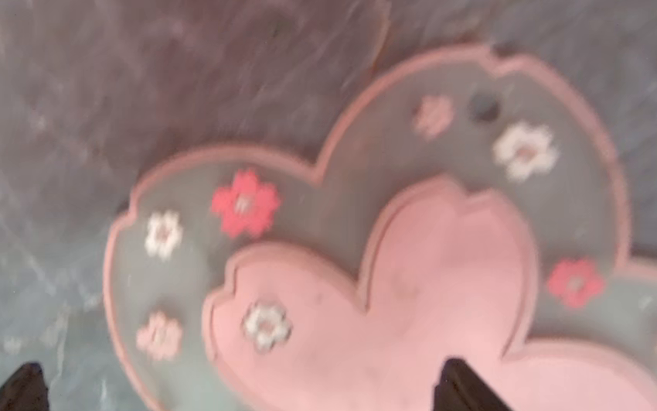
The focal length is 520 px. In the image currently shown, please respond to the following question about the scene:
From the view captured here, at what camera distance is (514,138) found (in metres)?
0.127

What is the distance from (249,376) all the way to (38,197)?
68 millimetres

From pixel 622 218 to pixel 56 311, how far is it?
0.443ft

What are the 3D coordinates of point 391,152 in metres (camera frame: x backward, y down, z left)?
(-0.128, -0.012, -0.014)

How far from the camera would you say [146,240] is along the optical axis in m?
0.130

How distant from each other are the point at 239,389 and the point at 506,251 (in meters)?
0.069

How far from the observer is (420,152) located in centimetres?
12.8

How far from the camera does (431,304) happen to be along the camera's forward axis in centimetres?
13.1

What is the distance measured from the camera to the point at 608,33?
0.126m

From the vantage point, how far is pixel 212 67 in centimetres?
12.5

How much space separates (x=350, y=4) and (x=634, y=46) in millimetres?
63

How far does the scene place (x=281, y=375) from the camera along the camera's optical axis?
13.3cm

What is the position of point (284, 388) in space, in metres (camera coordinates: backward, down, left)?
(-0.133, 0.039, 0.012)

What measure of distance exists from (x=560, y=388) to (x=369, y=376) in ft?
0.133

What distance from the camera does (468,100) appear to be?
0.126 meters

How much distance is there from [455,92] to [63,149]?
0.325 ft

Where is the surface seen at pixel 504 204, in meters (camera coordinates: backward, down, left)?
(-0.128, -0.002, -0.038)

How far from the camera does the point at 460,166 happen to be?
0.421ft
